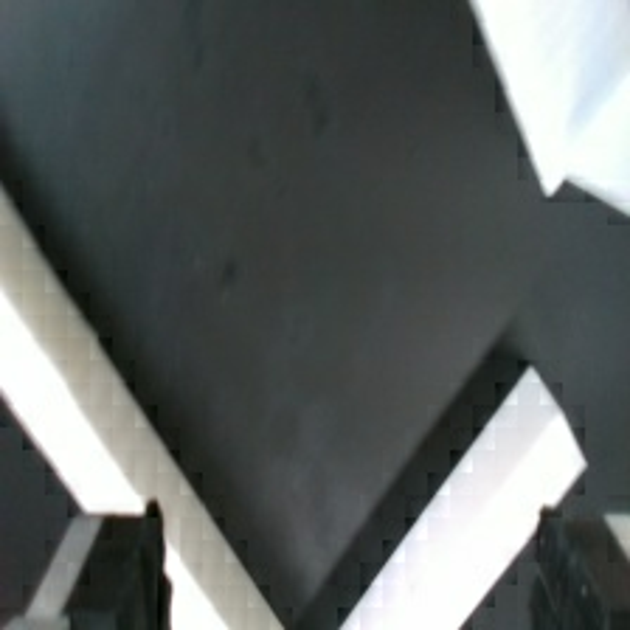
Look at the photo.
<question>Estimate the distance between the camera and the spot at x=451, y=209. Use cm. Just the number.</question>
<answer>20.8</answer>
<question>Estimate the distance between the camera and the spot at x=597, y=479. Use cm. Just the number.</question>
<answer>23.4</answer>
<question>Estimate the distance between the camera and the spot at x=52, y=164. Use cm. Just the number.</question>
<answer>20.3</answer>
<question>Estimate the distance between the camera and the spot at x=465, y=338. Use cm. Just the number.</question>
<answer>22.0</answer>
